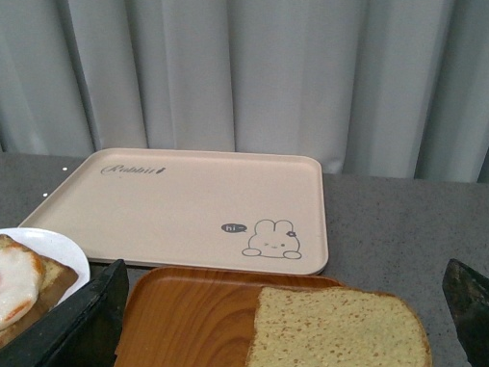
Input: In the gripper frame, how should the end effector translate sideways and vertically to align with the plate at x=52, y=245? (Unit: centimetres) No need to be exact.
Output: 22 centimetres to the left; 20 centimetres down
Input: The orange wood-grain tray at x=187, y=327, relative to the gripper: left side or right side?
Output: left
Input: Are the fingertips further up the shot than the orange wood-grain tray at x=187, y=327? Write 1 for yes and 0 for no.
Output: 1
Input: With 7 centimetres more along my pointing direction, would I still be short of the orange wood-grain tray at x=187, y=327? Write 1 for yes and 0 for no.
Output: 1
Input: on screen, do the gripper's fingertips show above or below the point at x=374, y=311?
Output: above
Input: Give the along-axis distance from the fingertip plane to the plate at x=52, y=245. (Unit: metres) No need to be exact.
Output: 0.25 metres
